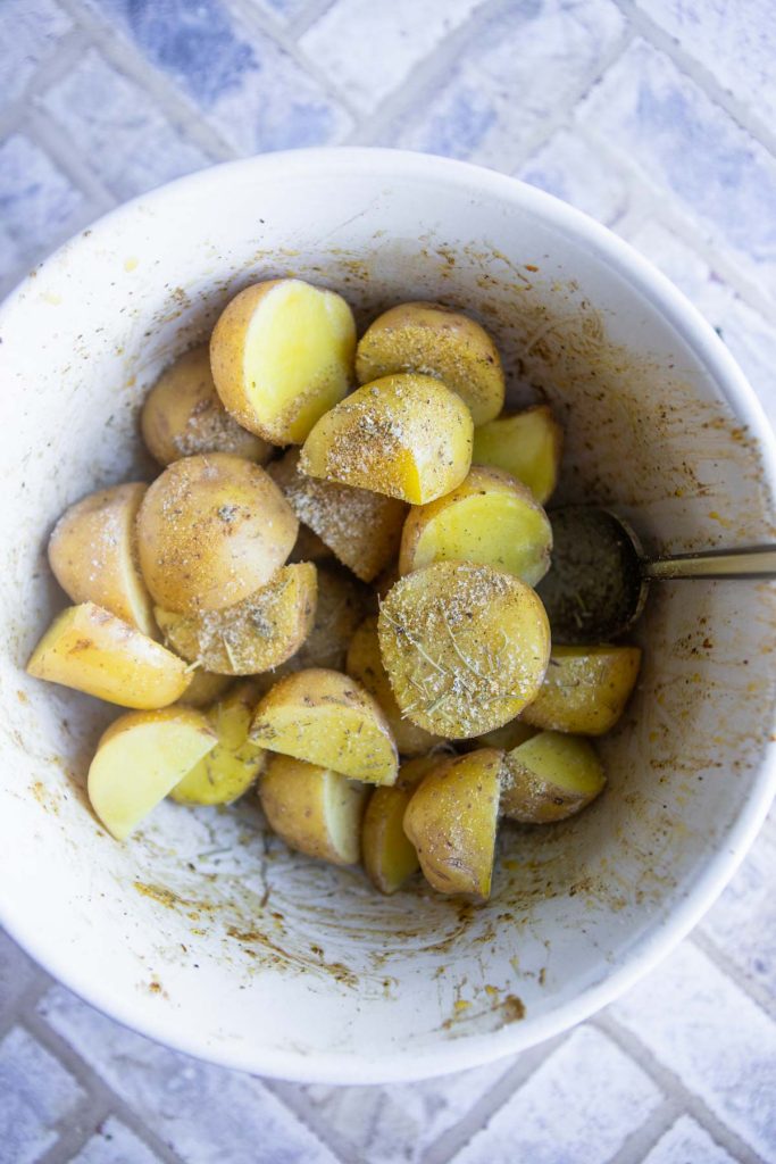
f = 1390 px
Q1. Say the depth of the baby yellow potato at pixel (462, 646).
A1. 356 millimetres

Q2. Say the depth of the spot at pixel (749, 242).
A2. 441 millimetres

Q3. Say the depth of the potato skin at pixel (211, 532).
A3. 356 millimetres

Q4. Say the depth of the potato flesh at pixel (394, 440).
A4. 351 millimetres

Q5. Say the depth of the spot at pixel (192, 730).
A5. 368 millimetres

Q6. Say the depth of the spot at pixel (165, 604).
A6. 367 millimetres

